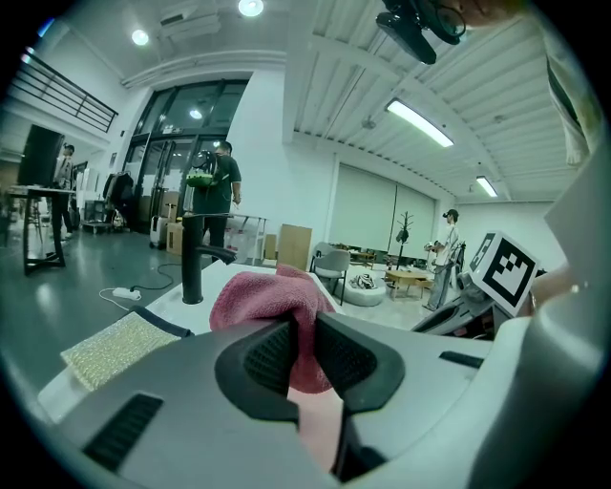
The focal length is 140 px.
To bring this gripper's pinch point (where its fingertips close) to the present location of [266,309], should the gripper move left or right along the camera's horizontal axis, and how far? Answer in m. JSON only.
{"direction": "left", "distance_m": 0.031}

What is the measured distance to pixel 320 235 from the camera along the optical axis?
300.0cm

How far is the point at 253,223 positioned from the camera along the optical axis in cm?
245.0

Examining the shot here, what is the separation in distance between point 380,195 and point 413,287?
2.593m

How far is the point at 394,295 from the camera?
2.350 m

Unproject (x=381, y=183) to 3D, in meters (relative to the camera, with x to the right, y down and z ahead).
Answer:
(1.979, -1.485, 3.288)

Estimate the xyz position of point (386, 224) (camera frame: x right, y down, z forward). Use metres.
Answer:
(2.135, -0.449, 3.443)

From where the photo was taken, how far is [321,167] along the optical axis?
2858 mm

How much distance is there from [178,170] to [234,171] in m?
2.492

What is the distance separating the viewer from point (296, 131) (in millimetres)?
2613

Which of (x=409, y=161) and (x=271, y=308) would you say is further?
(x=409, y=161)

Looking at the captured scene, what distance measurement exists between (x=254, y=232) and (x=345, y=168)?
2435mm

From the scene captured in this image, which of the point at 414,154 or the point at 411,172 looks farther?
the point at 411,172

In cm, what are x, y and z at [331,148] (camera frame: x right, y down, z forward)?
(62.3, -205.8, 283.6)

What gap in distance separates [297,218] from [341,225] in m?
1.017

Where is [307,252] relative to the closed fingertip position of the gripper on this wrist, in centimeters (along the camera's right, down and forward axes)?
(8.4, 15.5, 281.3)

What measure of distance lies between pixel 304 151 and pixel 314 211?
1.299 m

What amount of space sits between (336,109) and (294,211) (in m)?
1.980

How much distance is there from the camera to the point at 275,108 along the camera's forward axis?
2494 mm

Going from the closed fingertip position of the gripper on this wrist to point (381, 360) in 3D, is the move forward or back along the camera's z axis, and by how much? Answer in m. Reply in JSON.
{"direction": "back", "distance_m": 0.055}

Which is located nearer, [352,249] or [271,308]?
[271,308]

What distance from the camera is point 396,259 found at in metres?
3.556

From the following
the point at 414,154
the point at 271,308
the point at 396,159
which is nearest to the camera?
the point at 271,308

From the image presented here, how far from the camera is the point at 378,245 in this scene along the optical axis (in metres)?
3.456

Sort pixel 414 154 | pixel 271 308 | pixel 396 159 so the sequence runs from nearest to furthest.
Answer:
pixel 271 308 → pixel 414 154 → pixel 396 159

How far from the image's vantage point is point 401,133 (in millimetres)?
2020

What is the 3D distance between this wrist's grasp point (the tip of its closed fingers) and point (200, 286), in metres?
0.270
